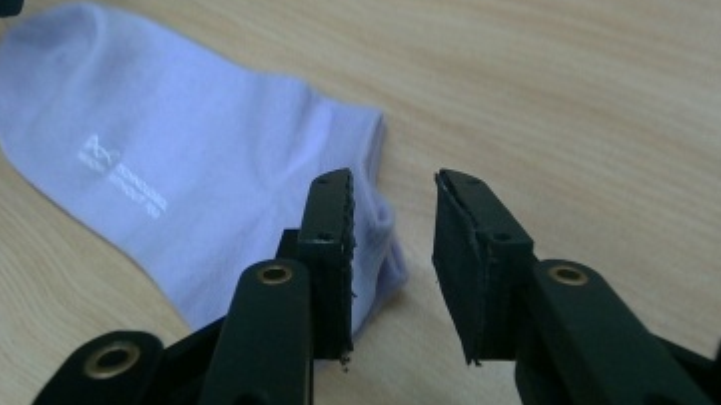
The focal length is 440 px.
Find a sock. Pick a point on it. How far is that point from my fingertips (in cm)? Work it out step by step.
Where the fingertips would meet: at (391, 202), depth ≈ 11.2 cm
Sock: at (194, 156), depth ≈ 16.2 cm
Forward = object depth - fingertip depth = 16.2 - 11.2 = 5.0 cm
Right of the fingertips ≈ -6.9 cm
Down from the fingertips ≈ -1.4 cm
Straight-line distance = √(forward² + right² + down²) = √(5.0² + (-6.9)² + (-1.4)²) = 8.6 cm
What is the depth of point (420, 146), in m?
0.161
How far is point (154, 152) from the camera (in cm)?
16.5
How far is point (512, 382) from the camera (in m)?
0.123
